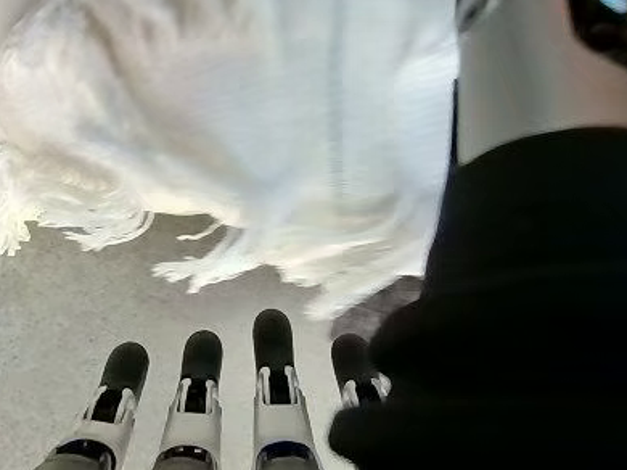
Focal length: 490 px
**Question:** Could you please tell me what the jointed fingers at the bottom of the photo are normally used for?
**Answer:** Gripping and holding things

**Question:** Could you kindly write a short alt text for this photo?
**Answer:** Robotic fingers with dark tips near a pale, tasselled cloth above a grey surface.

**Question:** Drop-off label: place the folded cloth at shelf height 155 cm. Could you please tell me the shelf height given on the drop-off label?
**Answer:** The shelf height given on the label is 155 cm.

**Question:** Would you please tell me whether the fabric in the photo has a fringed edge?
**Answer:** Yes, the fabric has a fringed edge.

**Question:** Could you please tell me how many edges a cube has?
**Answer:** A cube has 12 edges.

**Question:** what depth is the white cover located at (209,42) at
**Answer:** 144 mm

